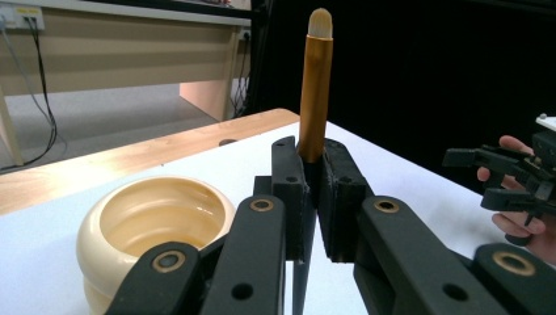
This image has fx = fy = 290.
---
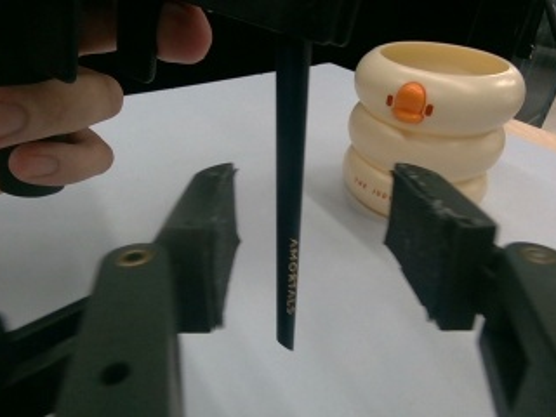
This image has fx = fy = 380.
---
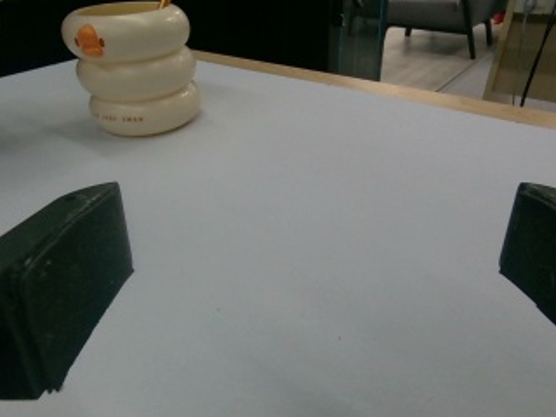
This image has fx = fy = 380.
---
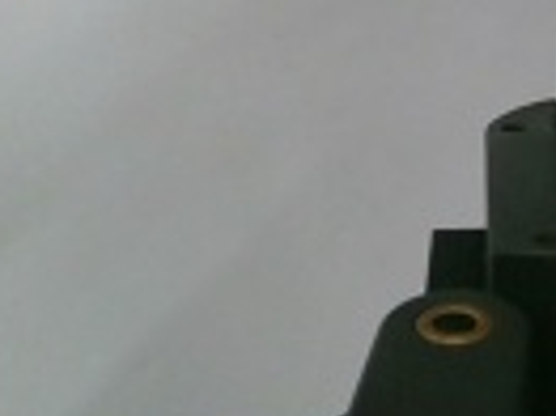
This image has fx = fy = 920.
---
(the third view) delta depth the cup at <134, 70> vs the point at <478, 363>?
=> approximately 16.1 cm
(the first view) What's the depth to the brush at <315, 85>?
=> approximately 9.0 cm
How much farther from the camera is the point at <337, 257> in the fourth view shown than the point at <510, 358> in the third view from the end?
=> 11.9 cm
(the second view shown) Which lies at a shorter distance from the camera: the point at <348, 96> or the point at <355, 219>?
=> the point at <355, 219>
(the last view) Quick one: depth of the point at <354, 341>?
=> approximately 17.9 cm
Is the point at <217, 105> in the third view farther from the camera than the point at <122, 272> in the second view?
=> yep
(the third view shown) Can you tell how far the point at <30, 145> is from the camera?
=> approximately 34.8 cm
